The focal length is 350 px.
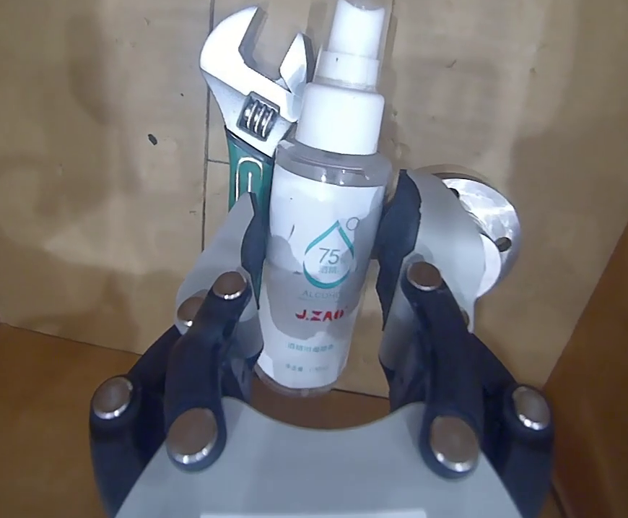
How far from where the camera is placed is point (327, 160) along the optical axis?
101 millimetres

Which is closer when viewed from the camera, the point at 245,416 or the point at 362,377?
the point at 245,416

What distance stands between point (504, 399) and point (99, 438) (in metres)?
0.08

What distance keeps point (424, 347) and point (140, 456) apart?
59 millimetres

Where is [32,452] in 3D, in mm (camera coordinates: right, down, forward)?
(-113, 78, 148)

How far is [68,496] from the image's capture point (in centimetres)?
14.0

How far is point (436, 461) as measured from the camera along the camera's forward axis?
0.06m

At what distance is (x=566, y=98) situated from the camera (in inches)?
4.49

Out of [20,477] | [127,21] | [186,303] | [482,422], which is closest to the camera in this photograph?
[482,422]

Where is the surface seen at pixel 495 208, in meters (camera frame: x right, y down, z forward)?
(0.072, -0.020, 0.133)

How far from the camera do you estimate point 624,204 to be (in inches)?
5.12

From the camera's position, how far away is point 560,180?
0.13m

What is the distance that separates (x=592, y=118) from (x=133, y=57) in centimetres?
17.6

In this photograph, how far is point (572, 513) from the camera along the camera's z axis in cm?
16.1

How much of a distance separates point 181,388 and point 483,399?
0.201 feet

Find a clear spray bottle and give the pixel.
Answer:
(344, 121)

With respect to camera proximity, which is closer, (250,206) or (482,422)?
(482,422)

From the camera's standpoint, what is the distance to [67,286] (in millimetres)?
172

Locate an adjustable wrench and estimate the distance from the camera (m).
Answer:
[245, 79], 0.112 m
